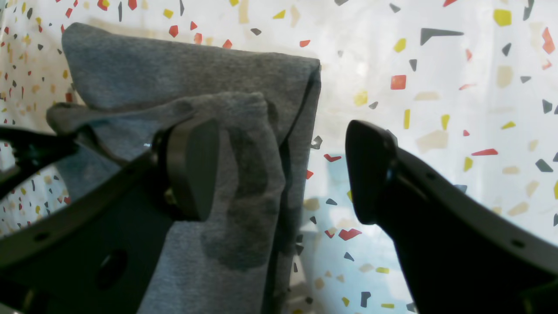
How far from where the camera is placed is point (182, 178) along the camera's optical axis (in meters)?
0.075

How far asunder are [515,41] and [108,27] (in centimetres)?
30.9

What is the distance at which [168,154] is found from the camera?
0.245 feet

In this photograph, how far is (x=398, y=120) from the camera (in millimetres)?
163

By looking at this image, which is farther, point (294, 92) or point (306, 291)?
point (306, 291)

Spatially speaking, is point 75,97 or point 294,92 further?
point 75,97

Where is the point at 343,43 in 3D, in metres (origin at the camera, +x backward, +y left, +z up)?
(-0.165, -0.044, 0.078)

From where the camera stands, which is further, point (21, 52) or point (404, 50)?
point (21, 52)

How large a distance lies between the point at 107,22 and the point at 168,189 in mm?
225

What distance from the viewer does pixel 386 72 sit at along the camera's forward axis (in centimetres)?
16.0

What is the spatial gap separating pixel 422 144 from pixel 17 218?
478 millimetres

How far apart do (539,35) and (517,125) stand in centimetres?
5.2

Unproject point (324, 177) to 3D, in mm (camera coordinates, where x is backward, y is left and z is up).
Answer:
(-185, -35, -15)

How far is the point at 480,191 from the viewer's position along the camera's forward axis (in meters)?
0.157

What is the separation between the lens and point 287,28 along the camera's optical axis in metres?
0.173

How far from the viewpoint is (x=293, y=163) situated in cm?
16.4

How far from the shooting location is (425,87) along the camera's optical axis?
0.155 metres

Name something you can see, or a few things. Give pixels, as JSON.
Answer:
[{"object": "folded fabric", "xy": [174, 74]}]
